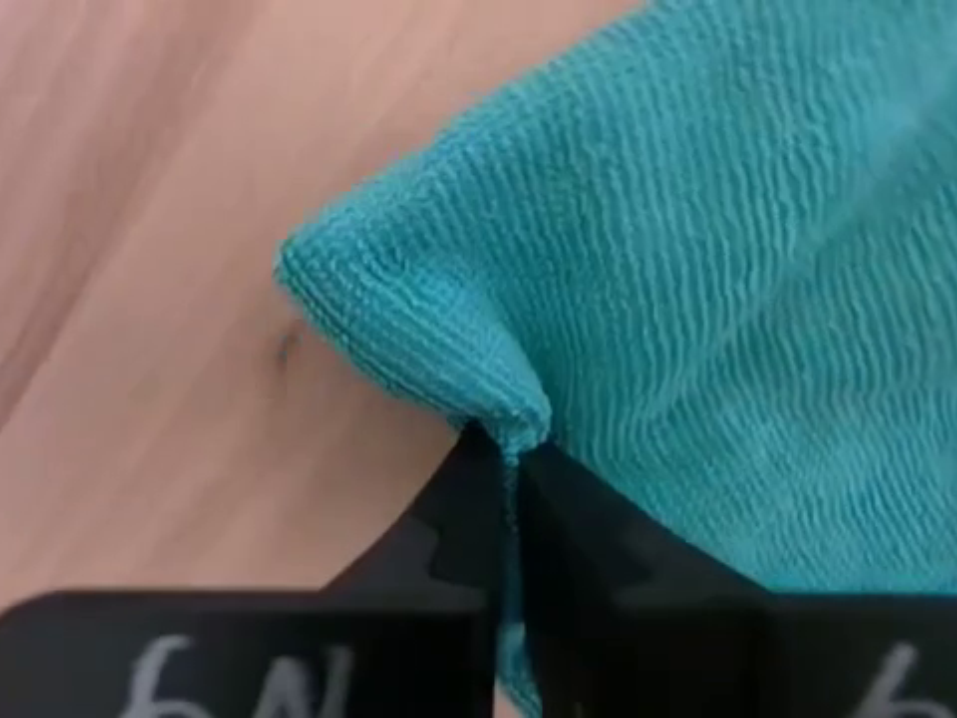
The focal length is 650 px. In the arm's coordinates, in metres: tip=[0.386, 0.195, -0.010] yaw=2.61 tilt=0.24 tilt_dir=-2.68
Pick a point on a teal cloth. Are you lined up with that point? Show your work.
Teal cloth: pixel (714, 266)
Spot straight below the gripper: (509, 465)
Gap right in the image ≈ 0.030 m
Gap up in the image ≈ 0.033 m
Image right, in the arm's axes = (cos(yaw), sin(yaw)) = (cos(2.61), sin(2.61)) = (-0.862, 0.507)
Image up, in the arm's axes = (-sin(yaw), cos(yaw)) = (-0.507, -0.862)
Move = gap right * image right + gap up * image up = 0.030 * (-0.862, 0.507) + 0.033 * (-0.507, -0.862) = (-0.043, -0.013) m
Goal = tip + move = (0.386, 0.195) + (-0.043, -0.013) = (0.343, 0.182) m
Distance to move = sqrt((-0.043)^2 + (-0.013)^2) = 0.045 m
Lined up (within 0.02 m)? 0.045 >= 0.02, so no
